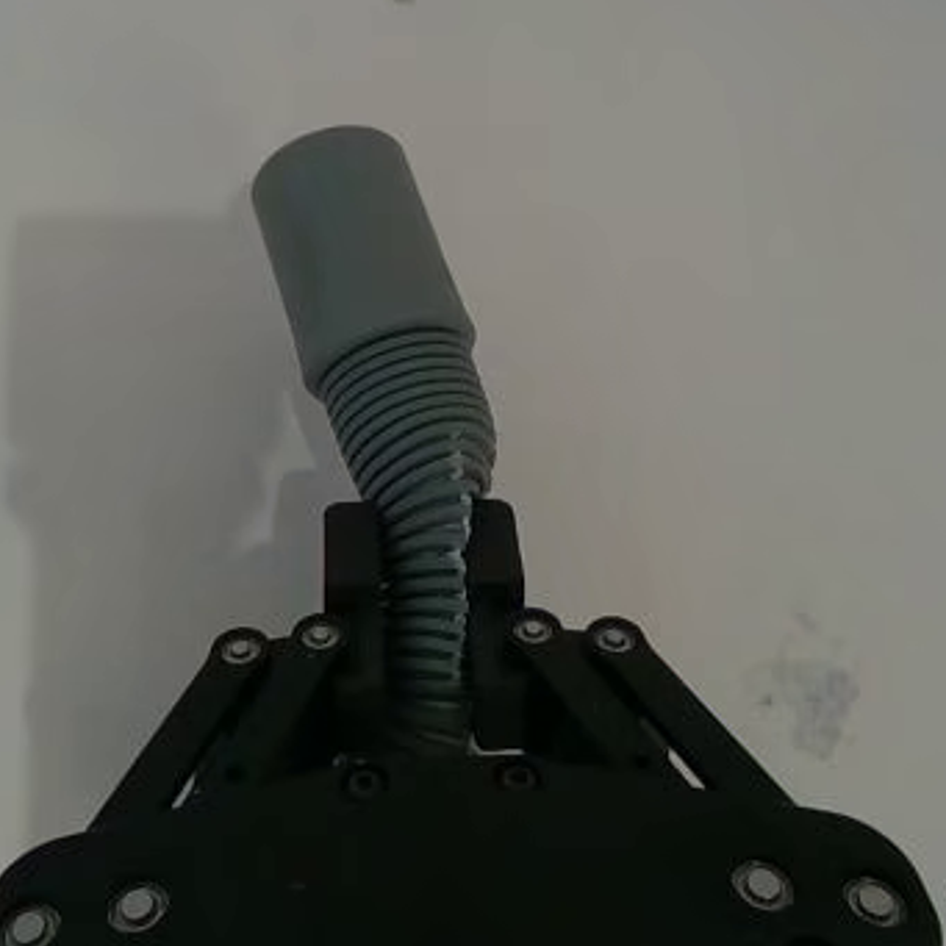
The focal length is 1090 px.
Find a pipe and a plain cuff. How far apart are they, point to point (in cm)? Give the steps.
Pipe: pixel (414, 436), depth ≈ 17.3 cm
Plain cuff: pixel (356, 239), depth ≈ 18.4 cm
Gap in the image plane ≈ 3.4 cm
Depth gap = 18.4 − 17.3 = 1.1 cm
Straight-line distance = √(gap in the image plane² + depth gap²) = √(3.4² + 1.1²) = 3.6 cm
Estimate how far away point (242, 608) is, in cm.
19.7
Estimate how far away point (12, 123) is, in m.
0.246
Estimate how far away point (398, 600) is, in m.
0.166
